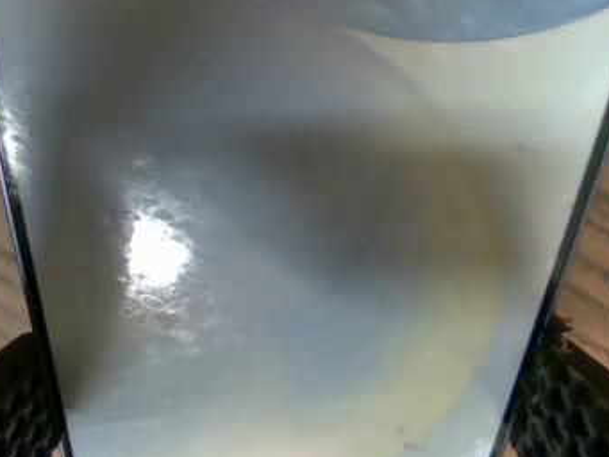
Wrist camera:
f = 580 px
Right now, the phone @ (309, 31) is 6 centimetres from the gripper tips.
